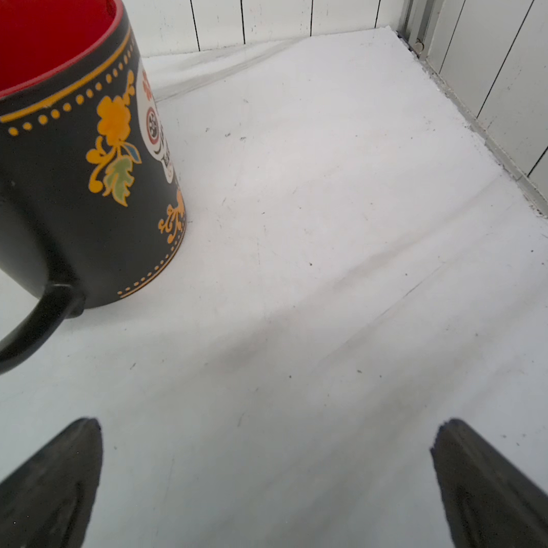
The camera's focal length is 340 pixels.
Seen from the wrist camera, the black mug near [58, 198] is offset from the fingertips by 0.077 metres left.
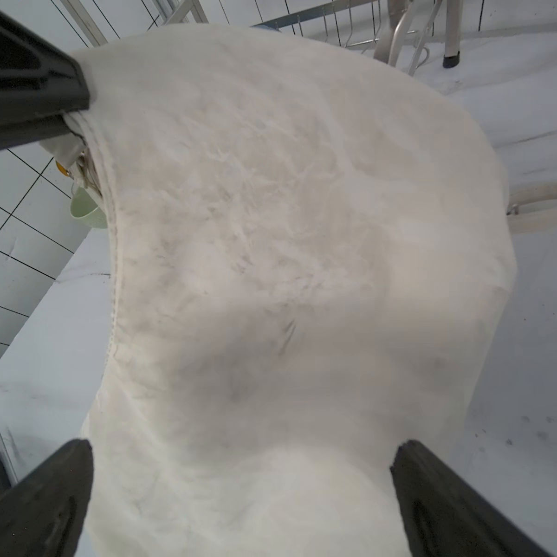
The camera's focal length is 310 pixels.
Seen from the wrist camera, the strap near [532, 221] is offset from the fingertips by 0.228 metres right.
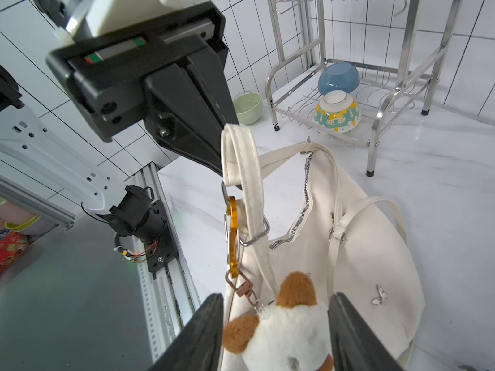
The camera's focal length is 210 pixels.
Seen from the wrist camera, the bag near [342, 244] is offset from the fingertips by 0.080 metres right.
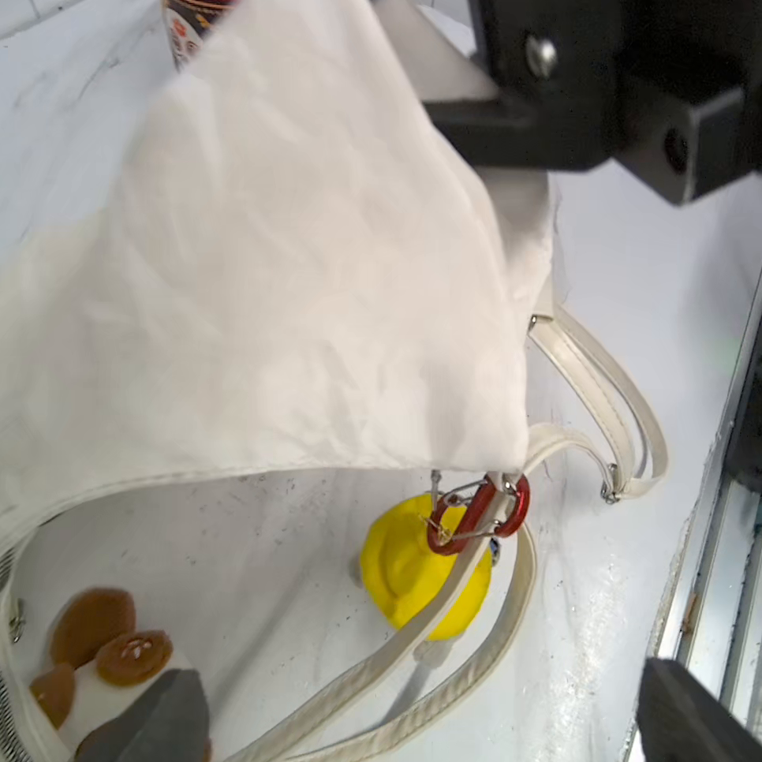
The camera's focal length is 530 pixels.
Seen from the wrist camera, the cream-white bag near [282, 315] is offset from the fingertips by 0.024 metres left.
